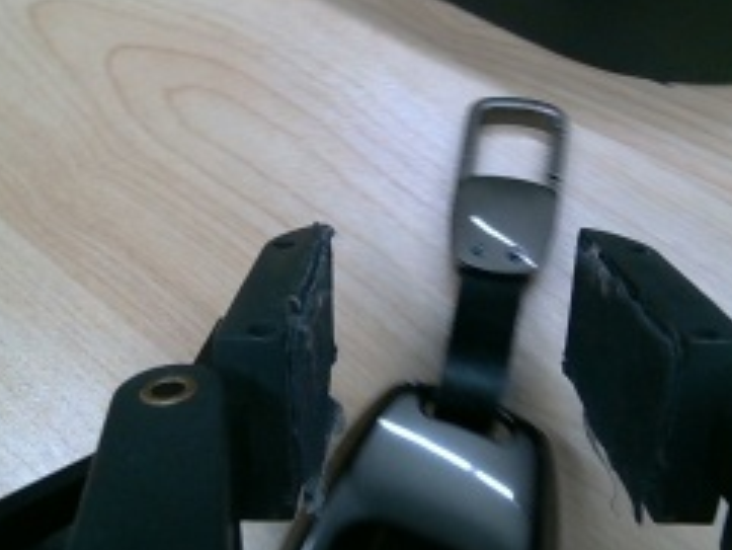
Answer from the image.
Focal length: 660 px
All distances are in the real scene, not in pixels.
Q1. Measure the spot at pixel x=287, y=411 to the spot at pixel x=372, y=120, straight line.
A1. ~89 mm

Q2. Find the distance between the spot at pixel x=214, y=290 and the spot at pixel x=369, y=244.
A2. ~33 mm

Q3. So how far is the spot at pixel x=211, y=271 from the spot at pixel x=226, y=144?
A3. ~31 mm

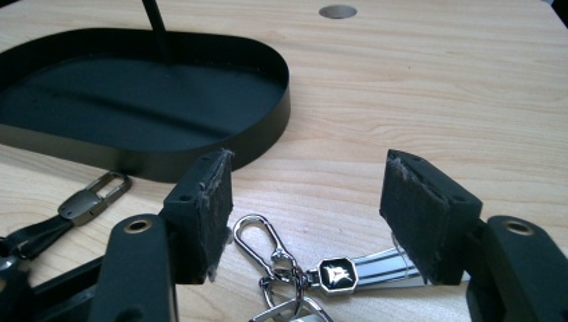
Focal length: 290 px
Q4. Measure the spot at pixel x=322, y=301 to the spot at pixel x=403, y=157, straight line.
A4. ~85 mm

Q5. Find the distance between the spot at pixel x=513, y=43 and the spot at pixel x=153, y=169.
A5. ~361 mm

Q6. So how far is the spot at pixel x=180, y=254 from the spot at pixel x=430, y=158?
A6. ~178 mm

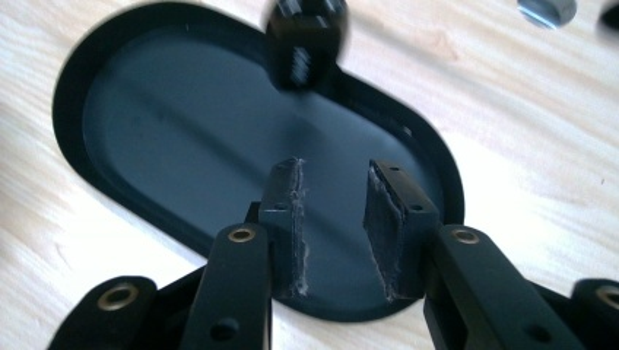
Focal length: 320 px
Q7. Measure the spot at pixel x=454, y=194 to the spot at pixel x=53, y=228, straight line.
A7. ~285 mm

Q8. Find the distance between the spot at pixel x=552, y=152 and the spot at pixel x=568, y=152.
A8. ~12 mm

Q9. So how far is the spot at pixel x=48, y=171 from the spot at pixel x=584, y=269?
A9. ~397 mm

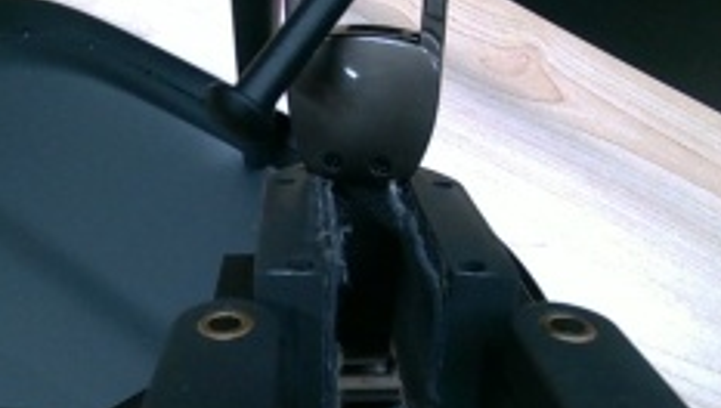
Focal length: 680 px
Q10. Measure the spot at pixel x=450, y=29 to the spot at pixel x=75, y=177, straight line.
A10. ~167 mm

Q11. Find the distance between the spot at pixel x=459, y=248 and the spot at pixel x=162, y=63.
A11. ~197 mm

Q12. So how far is the spot at pixel x=47, y=273 from the spot at pixel x=91, y=51?
A12. ~89 mm

